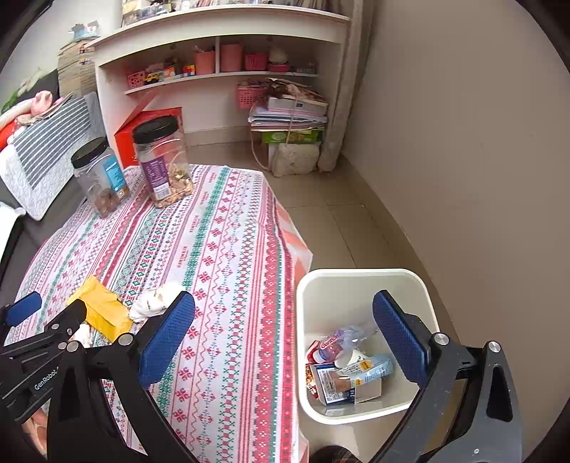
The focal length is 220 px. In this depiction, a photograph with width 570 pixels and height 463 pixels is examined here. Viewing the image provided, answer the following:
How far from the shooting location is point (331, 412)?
0.307 m

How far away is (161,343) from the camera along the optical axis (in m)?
0.070

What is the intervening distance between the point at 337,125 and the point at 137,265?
2.800 ft

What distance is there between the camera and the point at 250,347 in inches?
9.48

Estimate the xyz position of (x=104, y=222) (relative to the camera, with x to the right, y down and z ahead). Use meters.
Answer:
(-0.399, -0.024, 0.363)

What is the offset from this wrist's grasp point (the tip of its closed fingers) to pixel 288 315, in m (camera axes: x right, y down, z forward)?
(0.003, 0.073, 0.148)

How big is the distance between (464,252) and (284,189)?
71.4 cm

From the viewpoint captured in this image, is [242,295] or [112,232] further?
[112,232]

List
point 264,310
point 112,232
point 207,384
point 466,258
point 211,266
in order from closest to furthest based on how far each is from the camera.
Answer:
1. point 207,384
2. point 264,310
3. point 211,266
4. point 112,232
5. point 466,258

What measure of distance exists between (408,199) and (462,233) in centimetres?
23.4

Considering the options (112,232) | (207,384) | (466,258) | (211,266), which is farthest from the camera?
(466,258)

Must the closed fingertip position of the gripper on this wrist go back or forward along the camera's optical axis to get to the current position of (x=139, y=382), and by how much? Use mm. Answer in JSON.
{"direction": "back", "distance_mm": 84}

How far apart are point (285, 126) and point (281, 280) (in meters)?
0.711

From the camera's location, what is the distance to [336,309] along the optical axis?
389 mm

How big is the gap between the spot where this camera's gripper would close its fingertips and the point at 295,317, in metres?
0.168

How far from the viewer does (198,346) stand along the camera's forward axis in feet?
0.762

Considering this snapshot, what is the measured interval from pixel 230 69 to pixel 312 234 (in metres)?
0.852

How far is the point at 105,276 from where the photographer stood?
277 mm

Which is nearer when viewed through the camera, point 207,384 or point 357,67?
point 207,384

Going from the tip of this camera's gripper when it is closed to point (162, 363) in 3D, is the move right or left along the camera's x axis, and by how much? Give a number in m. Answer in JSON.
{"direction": "left", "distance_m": 0.051}

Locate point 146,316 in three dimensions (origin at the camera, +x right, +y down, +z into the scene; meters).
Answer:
(-0.187, 0.112, 0.237)

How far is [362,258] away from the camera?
687 millimetres

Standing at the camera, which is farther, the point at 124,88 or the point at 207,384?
the point at 124,88

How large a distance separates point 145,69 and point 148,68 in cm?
1.6

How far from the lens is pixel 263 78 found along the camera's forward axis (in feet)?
3.117

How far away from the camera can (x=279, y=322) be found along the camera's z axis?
0.872 ft

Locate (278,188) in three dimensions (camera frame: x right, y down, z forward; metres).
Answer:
(-0.029, -0.185, 0.907)
